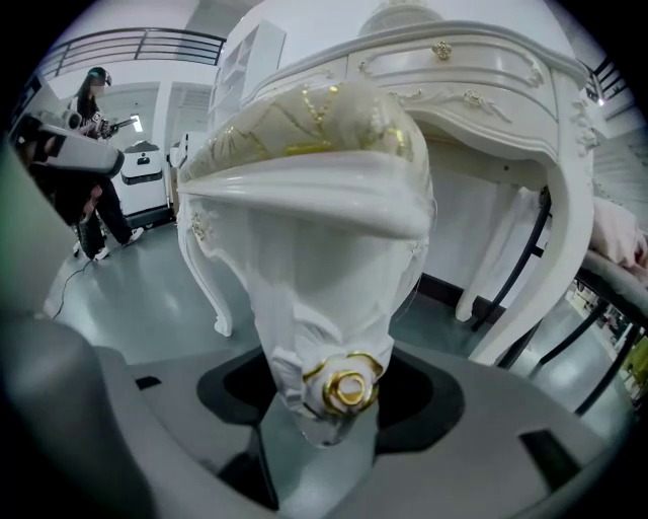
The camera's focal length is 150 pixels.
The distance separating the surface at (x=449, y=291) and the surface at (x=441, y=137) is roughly 60.0 centimeters.
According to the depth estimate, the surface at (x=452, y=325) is 47.1 centimeters from the camera.
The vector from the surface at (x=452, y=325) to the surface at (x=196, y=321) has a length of 93.5 centimeters.
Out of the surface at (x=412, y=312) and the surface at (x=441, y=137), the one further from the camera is the surface at (x=412, y=312).
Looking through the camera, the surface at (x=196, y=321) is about 41.4 centimeters away.
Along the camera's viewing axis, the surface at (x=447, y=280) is 55.9 centimeters out.
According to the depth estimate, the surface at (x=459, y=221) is 45.9 centimeters from the camera.
